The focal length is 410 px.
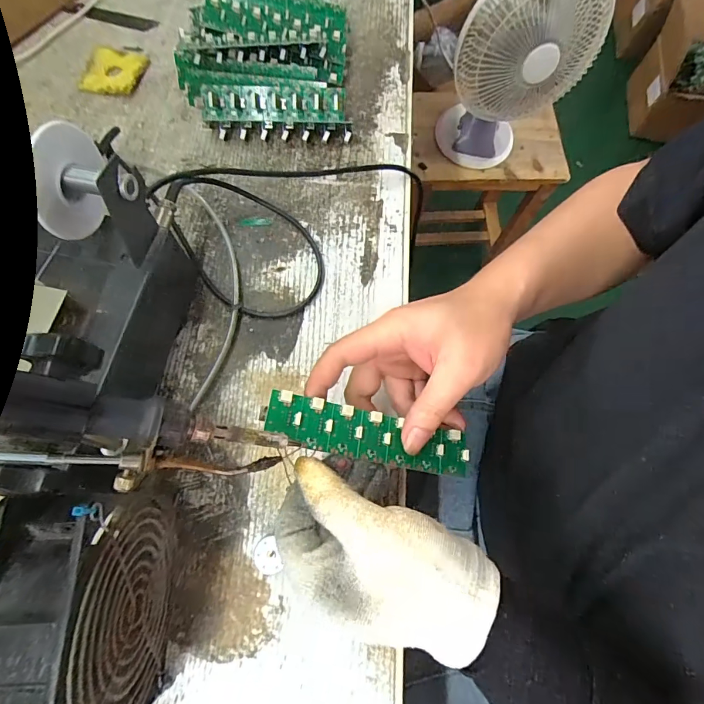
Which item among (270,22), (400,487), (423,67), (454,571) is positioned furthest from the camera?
(423,67)

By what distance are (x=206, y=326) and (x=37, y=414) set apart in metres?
0.182

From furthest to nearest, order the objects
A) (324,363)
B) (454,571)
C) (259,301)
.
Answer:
(259,301) → (324,363) → (454,571)

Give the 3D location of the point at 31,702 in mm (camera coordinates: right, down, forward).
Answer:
(-127, 139, 163)

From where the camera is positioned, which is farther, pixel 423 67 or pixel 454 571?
pixel 423 67

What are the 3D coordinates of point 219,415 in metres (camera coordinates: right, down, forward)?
(-0.103, 0.049, 0.317)

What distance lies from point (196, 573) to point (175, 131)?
15.40 inches

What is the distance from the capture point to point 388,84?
1.377 feet

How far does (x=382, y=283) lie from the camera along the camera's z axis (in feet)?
1.163

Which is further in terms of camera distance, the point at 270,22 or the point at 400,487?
the point at 270,22

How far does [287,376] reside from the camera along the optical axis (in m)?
0.327

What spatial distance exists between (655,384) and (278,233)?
0.993ft

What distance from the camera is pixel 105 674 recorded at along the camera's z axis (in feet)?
0.634

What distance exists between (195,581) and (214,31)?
0.473 meters

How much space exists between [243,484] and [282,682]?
0.409 feet

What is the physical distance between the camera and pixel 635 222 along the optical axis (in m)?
0.330

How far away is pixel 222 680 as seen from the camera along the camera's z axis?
261 mm

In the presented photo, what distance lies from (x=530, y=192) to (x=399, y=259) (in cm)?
63.2

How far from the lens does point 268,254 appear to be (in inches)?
14.16

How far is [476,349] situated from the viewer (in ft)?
0.825

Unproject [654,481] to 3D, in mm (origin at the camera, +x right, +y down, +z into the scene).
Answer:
(180, 78, 244)

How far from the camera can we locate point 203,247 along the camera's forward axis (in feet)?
1.184
